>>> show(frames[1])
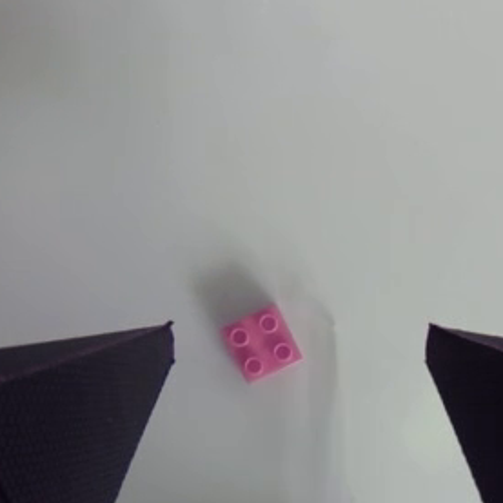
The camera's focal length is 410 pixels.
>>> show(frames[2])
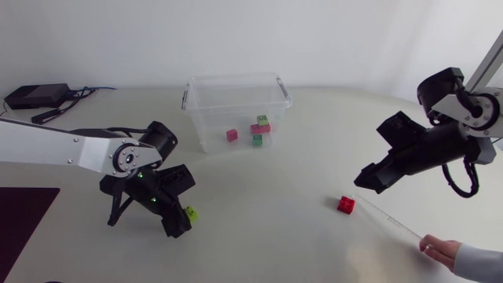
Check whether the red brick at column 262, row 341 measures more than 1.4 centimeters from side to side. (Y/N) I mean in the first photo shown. Y.
